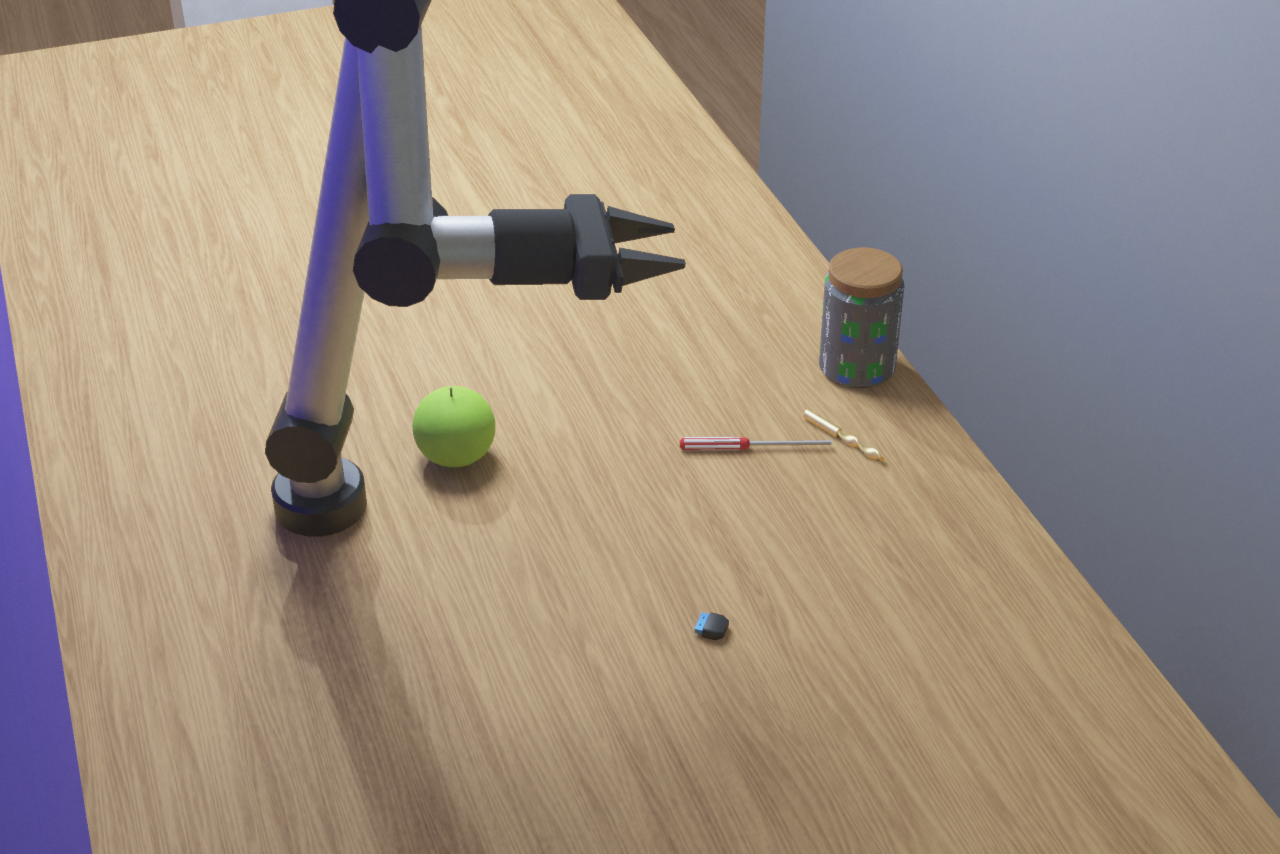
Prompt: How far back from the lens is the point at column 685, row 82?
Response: Along the camera's viewing axis, the point at column 685, row 82 is 3.97 meters out.

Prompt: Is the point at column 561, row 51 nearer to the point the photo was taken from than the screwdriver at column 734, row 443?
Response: nope

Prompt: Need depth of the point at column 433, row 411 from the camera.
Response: The depth of the point at column 433, row 411 is 1.74 meters.

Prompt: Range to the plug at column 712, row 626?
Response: Looking through the camera, the plug at column 712, row 626 is about 1.59 meters away.

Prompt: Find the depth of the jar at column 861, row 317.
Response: Looking through the camera, the jar at column 861, row 317 is about 1.82 meters away.

